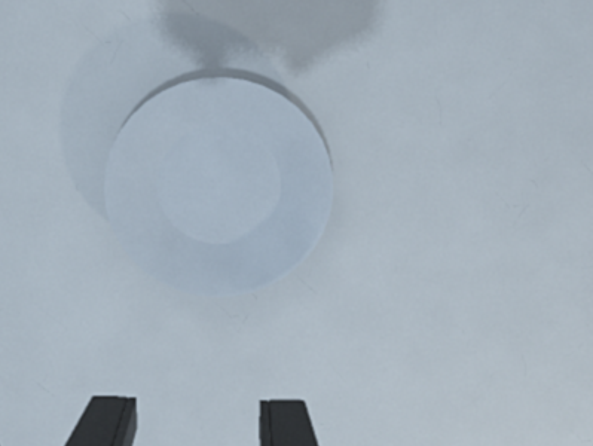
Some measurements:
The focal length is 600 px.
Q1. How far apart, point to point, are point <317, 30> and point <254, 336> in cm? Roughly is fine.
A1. 24cm.

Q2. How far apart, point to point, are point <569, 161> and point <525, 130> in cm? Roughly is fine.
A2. 4cm.

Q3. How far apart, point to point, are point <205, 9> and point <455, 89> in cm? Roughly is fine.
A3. 19cm.

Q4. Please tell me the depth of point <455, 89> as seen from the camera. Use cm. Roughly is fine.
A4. 44cm.

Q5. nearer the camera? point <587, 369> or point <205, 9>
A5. Point <205, 9>.

